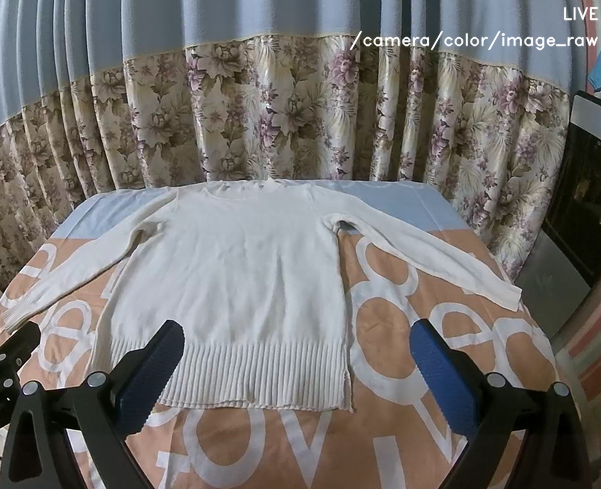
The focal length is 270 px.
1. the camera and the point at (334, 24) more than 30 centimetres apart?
yes
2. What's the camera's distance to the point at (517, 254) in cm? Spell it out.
seventy-seven centimetres
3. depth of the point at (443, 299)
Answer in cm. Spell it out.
thirty-eight centimetres
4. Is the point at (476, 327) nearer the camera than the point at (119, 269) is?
yes
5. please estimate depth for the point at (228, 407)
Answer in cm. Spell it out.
twenty-five centimetres
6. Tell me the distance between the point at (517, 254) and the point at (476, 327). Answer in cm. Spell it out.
seventy-one centimetres
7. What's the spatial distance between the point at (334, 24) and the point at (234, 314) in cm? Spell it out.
seventy-five centimetres
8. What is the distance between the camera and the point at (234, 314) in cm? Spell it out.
thirty-five centimetres
